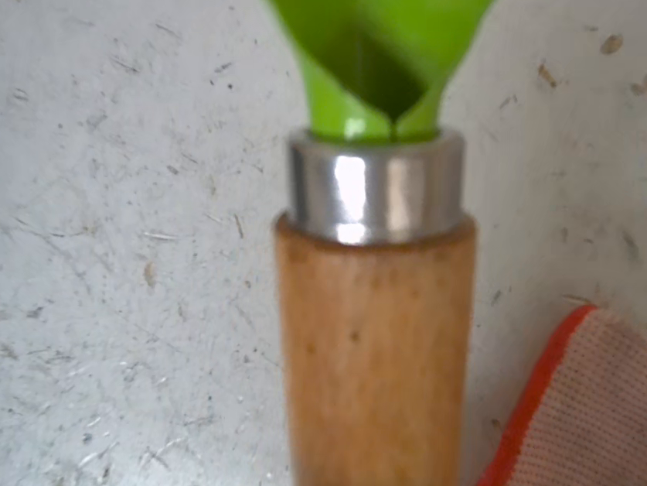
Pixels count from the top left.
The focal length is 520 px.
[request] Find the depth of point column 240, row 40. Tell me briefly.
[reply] The camera is 0.148 metres from point column 240, row 40.
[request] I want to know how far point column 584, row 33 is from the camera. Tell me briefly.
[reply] I'd say 0.131 metres.
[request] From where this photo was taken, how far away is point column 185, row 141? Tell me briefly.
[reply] It's roughly 0.148 metres from the lens.
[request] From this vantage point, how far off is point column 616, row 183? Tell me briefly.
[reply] 0.125 metres.
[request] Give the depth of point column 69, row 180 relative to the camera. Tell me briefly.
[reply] That's 0.153 metres.
